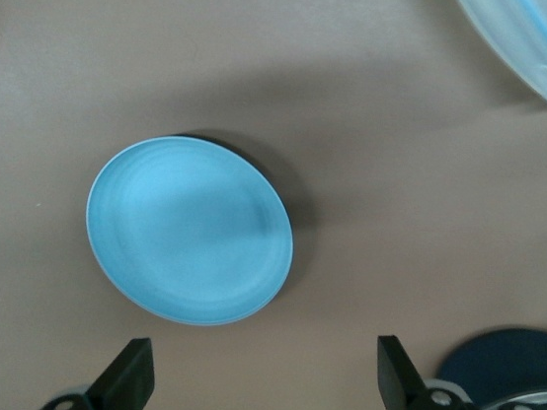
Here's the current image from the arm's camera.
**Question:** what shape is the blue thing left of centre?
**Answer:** Round, slightly oval from this angle

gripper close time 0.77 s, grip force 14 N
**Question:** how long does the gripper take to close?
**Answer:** 0.77 s

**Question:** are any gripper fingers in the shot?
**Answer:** Yes, along the bottom edge

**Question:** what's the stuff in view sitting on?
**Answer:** It's all on a plain, smooth beige-grey surface.

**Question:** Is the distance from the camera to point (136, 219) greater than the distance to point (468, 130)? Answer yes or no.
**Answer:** Yes.

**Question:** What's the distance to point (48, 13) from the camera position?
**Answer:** ~32.6 centimetres.

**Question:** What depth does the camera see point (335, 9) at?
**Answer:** ~29.5 centimetres.

